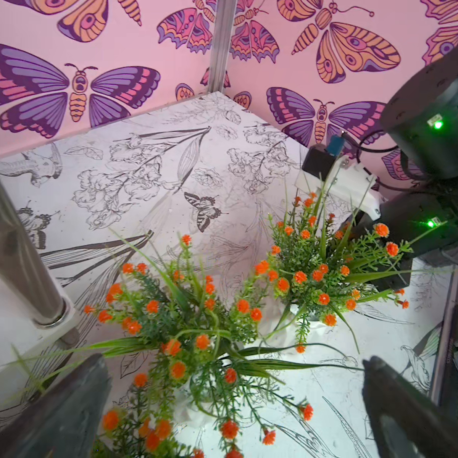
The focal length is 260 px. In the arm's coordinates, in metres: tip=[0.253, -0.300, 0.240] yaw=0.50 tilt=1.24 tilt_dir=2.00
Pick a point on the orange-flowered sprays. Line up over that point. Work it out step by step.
Orange-flowered sprays: at (199, 325)
Going straight down, the gripper lands at: (192, 444)
Gap right in the image ≈ -0.012 m (measured in the arm's xy plane; from this camera angle, the point appears right of the landing spot)
Gap up in the image ≈ 0.047 m
Image right, in the arm's axes = (cos(yaw), sin(yaw)) = (cos(0.50), sin(0.50)) = (0.878, 0.479)
Image up, in the arm's axes = (-sin(yaw), cos(yaw)) = (-0.479, 0.878)
Move = gap right × image right + gap up × image up = -0.012 × (0.878, 0.479) + 0.047 × (-0.479, 0.878) = (-0.033, 0.036) m
Goal = tip + move = (0.253, -0.300) + (-0.033, 0.036) = (0.220, -0.264) m
Length of the move = √((-0.033)² + 0.036²) = 0.049 m
Lined up already (within 0.02 m)? 0.049 ≥ 0.02, so no
